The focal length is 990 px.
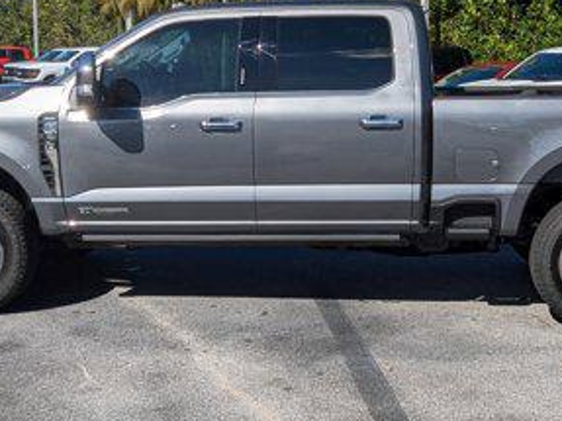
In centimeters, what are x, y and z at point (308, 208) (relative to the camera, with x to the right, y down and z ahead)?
(17, -1, 612)

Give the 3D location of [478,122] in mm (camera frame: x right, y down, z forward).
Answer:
(1196, -533, 5944)

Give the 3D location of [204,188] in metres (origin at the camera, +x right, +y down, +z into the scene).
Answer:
(-0.47, -0.14, 6.17)

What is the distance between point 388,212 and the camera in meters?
6.07

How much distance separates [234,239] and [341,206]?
2.31 ft

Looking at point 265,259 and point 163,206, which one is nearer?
point 163,206

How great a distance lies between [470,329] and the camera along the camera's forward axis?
6.06m

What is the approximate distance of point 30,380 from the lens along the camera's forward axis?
5.21m

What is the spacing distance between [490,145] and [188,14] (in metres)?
2.06

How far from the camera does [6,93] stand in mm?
6454

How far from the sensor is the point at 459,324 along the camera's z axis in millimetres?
6197

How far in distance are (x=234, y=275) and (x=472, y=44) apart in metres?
18.2

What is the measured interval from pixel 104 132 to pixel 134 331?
1234 millimetres

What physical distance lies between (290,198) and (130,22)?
31.2 metres

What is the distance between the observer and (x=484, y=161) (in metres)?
5.97

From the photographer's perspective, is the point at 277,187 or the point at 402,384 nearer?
the point at 402,384

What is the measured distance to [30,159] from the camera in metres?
6.24

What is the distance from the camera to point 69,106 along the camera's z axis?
6.19 m

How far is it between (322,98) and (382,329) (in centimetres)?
146

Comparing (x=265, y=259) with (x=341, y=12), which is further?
(x=265, y=259)

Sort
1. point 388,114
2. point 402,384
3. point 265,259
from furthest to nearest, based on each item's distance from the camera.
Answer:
point 265,259, point 388,114, point 402,384

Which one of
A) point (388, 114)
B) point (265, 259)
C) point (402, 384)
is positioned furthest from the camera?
point (265, 259)

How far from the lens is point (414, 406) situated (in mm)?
4753
